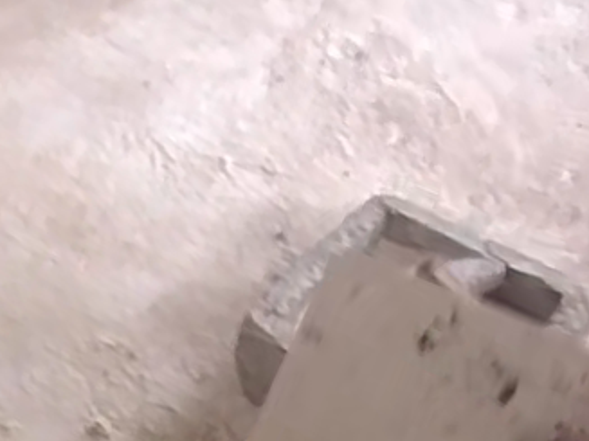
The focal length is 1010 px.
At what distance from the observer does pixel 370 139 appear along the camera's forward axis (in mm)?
1038

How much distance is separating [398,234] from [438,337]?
35.5cm

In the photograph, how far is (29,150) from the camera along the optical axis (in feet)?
3.20

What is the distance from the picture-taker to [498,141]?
1042 mm

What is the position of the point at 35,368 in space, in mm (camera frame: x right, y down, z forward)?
(-215, 123, 818)

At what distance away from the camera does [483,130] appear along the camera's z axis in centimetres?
105.3

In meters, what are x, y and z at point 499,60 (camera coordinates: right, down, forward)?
(0.216, -0.171, 1.124)

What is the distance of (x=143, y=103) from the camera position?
1.03m

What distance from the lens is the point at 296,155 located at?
1.02 meters

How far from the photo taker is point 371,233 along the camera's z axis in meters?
0.82

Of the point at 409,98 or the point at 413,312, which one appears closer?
the point at 413,312

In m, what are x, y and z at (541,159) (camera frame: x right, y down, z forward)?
(0.241, -0.060, 1.039)

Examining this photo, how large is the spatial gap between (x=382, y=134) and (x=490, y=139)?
10.6 centimetres

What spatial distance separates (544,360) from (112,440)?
0.40 metres

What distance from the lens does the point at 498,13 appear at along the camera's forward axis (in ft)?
3.84

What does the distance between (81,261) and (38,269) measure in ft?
0.13

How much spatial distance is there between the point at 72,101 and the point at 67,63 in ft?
0.20

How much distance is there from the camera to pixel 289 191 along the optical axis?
3.229ft

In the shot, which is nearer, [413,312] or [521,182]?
[413,312]

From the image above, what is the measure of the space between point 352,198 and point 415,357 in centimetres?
49.1
